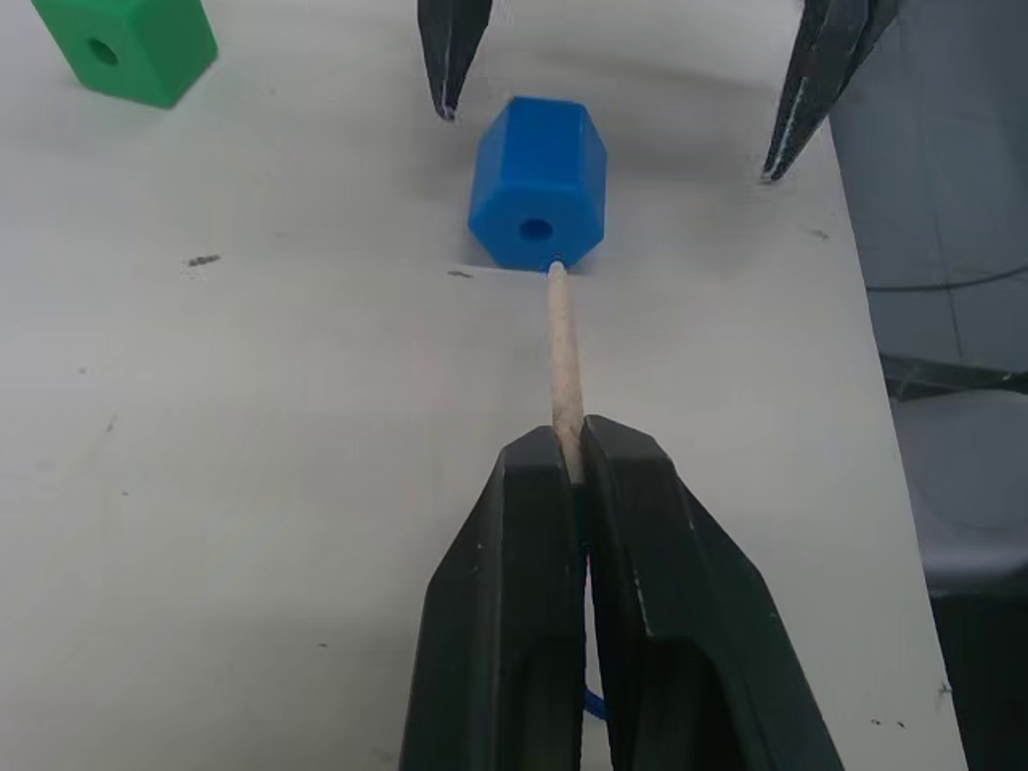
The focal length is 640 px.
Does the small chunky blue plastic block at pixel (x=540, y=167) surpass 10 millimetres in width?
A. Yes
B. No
A.
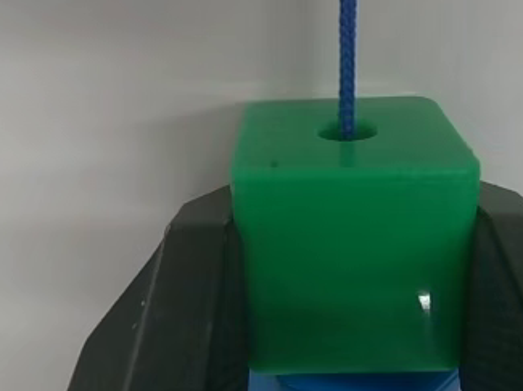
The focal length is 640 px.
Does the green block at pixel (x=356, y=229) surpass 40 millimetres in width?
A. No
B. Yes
A.
